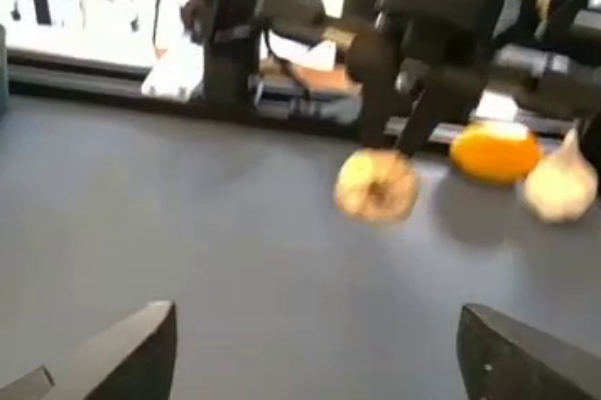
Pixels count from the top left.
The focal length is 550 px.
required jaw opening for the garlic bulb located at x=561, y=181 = 2 in
